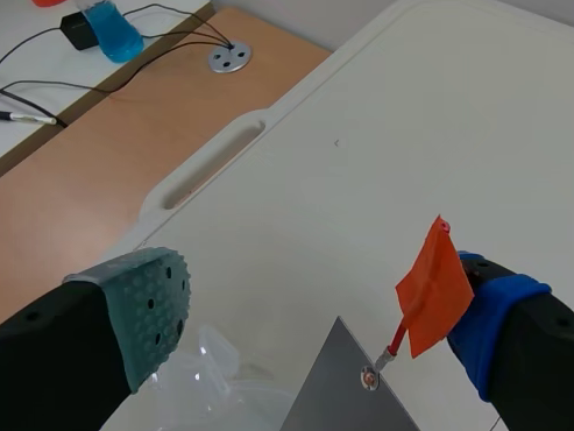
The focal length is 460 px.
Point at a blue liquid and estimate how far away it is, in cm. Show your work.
Position in the image: (119, 39)
Edge pixels: (98, 40), (129, 22)
Span in pixels = √((129 - 98)² + (40 - 22)²) = 36 px
Actual span ≈ 5.8 cm
Depth = focal length × actual span / span in pixels = 460 × 5.8 / 36 = 74.1 cm
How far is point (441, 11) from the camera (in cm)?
40.8
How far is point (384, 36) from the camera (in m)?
0.401
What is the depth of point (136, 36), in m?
0.783
